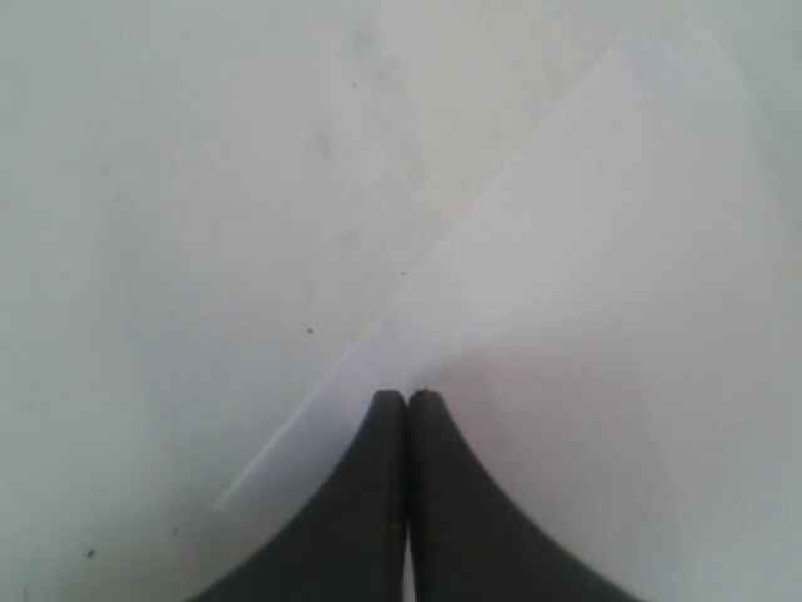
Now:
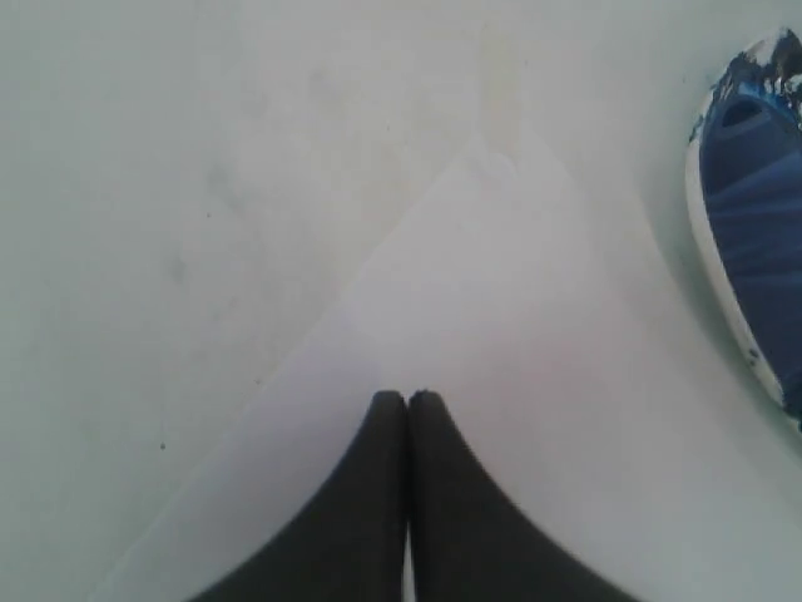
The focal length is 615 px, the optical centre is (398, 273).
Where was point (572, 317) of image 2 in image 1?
[748, 229]
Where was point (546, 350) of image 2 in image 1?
[720, 263]
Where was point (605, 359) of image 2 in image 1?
[783, 279]
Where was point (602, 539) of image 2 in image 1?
[773, 474]
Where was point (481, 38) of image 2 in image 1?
out of view
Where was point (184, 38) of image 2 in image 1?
out of view
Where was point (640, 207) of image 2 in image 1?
out of view
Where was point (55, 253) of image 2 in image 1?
[213, 105]
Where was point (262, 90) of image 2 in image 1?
out of view
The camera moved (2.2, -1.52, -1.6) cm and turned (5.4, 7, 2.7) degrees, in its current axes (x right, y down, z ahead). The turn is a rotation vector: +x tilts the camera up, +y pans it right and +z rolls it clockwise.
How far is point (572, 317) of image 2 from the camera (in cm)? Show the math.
In image 1: (748, 229)
Lens distortion: small
Corrected for the turn = (748, 229) rotated by (-5.4, -7, -2.7) degrees = (653, 274)
Disparity in x = 653 - 572 = 81 px
Pixels from centre = 653 - 398 = 255 px
Depth = (focal length * move right - pixels from centre * move ahead) / disparity = (615 * 2.2 - 255 * (-1.6)) / 81 = (1353 - (-408)) / 81 = 1761 / 81 = 21.7 cm
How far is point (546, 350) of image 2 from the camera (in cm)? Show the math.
In image 1: (720, 263)
Lens distortion: small
Corrected for the turn = (720, 263) rotated by (-5.4, -7, -2.7) degrees = (631, 307)
Disparity in x = 631 - 546 = 85 px
Pixels from centre = 631 - 398 = 233 px
Depth = (focal length * move right - pixels from centre * move ahead) / disparity = (615 * 2.2 - 233 * (-1.6)) / 85 = (1353 - (-372.8)) / 85 = 1725.8 / 85 = 20.3 cm
